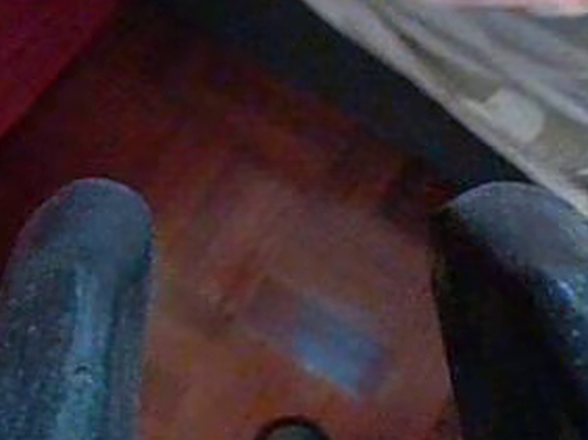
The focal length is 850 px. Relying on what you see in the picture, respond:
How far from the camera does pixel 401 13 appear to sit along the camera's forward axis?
15.66 inches

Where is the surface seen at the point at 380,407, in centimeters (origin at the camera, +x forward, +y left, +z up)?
(67.4, -6.6, -14.7)

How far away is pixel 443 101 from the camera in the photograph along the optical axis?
1.468 ft

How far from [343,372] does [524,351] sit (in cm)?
60.9

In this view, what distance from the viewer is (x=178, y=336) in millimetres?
669

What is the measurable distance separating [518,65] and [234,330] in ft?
1.18

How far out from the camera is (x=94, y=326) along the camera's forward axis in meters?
0.07

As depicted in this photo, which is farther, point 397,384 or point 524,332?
point 397,384

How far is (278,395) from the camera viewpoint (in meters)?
0.67

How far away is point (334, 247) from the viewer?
2.247ft

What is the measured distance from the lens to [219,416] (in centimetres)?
66.5

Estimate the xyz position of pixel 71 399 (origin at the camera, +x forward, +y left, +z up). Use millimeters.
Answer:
(61, 17, -13)

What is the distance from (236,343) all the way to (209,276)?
0.06 m

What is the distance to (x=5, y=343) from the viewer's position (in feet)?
0.21

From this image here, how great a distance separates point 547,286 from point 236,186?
0.61 meters

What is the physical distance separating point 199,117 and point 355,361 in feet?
0.77

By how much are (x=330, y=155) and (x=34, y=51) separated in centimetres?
24.9

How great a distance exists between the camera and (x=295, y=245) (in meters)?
0.68

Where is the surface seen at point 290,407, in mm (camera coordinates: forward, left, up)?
(670, 5, -147)
